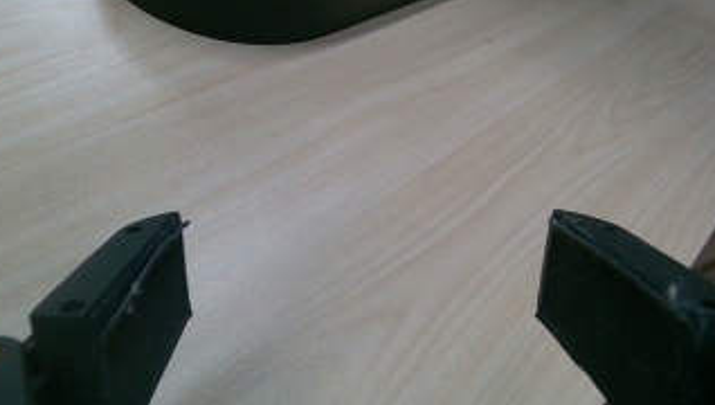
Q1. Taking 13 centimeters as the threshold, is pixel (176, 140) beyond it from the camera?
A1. Yes.

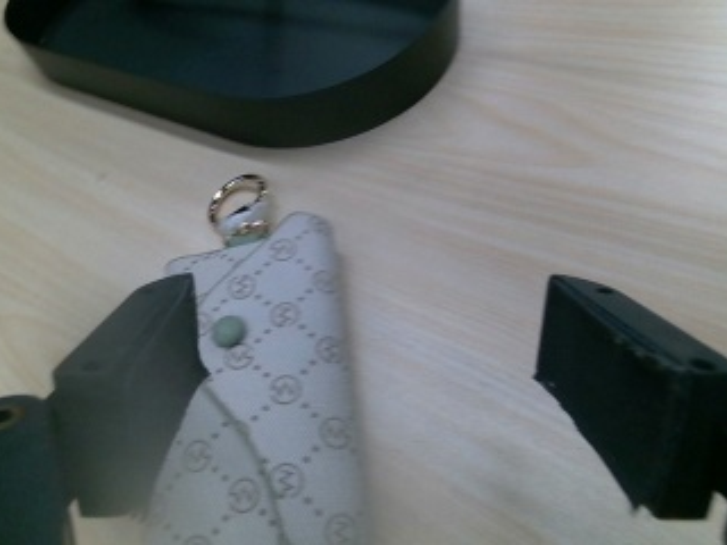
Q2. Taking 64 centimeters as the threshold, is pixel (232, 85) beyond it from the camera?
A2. No.

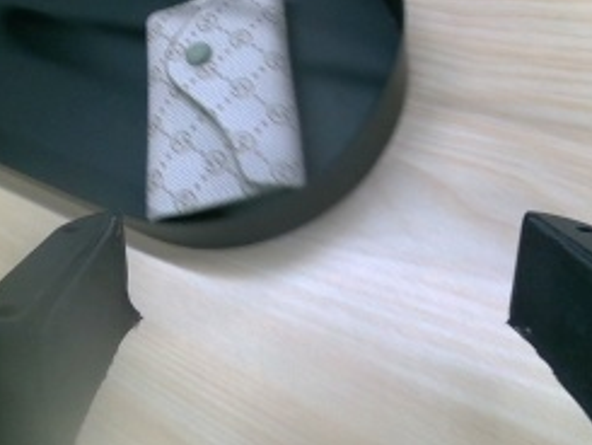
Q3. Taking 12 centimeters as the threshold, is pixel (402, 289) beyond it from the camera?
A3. Yes.

